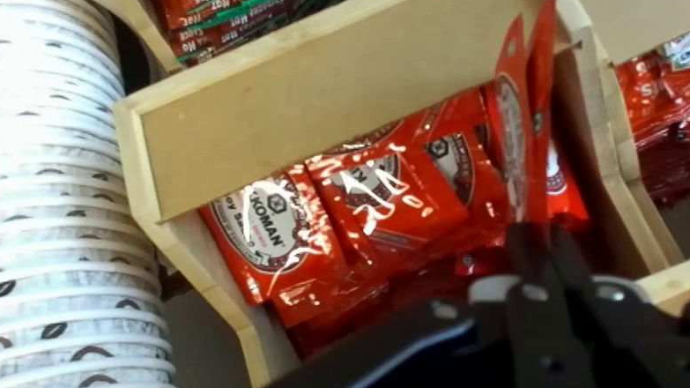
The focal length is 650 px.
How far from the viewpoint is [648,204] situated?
0.841 feet

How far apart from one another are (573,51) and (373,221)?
0.096 meters

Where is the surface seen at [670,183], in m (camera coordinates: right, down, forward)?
(0.164, -0.005, 0.311)

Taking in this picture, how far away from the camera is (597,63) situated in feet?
0.694

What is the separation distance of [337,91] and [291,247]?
0.067 m

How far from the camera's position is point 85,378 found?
23.6cm

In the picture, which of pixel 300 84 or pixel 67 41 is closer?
pixel 300 84

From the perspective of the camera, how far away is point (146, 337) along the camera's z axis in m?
0.259

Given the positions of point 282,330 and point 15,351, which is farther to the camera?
point 282,330

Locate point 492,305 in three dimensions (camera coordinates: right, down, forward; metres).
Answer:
(0.030, 0.023, 0.129)

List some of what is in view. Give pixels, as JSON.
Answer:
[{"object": "red sachet", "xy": [518, 121]}]

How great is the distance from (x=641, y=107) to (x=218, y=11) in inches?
7.36

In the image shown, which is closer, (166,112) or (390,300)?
(166,112)

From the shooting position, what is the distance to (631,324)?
0.111 meters

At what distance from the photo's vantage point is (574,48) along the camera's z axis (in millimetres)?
207

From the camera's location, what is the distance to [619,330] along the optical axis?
0.109 metres

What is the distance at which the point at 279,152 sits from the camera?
0.224 metres
